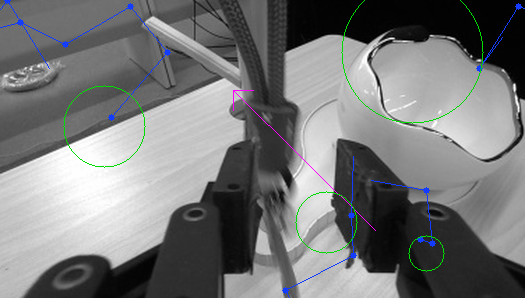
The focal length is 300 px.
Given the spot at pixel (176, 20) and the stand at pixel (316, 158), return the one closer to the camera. stand at pixel (316, 158)
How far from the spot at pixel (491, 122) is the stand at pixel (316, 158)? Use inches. 5.7
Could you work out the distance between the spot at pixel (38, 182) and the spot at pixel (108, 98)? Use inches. 57.8
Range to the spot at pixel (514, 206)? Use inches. 9.7
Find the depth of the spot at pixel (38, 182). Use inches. 11.9
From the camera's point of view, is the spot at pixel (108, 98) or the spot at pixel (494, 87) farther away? spot at pixel (108, 98)
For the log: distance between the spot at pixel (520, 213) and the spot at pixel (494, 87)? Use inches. 4.2
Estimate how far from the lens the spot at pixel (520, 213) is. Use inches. 9.5
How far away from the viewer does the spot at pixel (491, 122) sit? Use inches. 9.3
